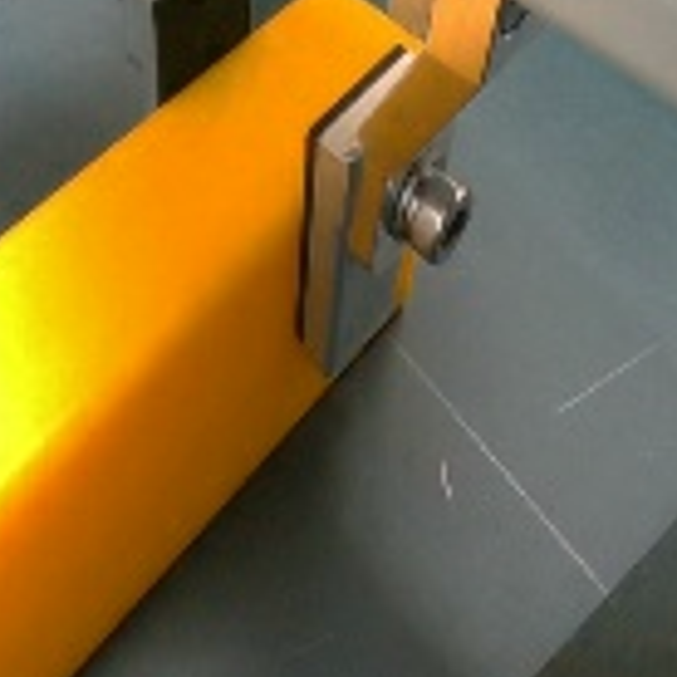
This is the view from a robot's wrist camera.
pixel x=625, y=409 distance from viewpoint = 7 in.
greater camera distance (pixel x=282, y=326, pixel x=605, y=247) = Pixel x=605, y=247.
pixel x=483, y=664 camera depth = 6 in.
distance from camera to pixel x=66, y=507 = 5 in.
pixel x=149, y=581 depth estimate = 5 in.
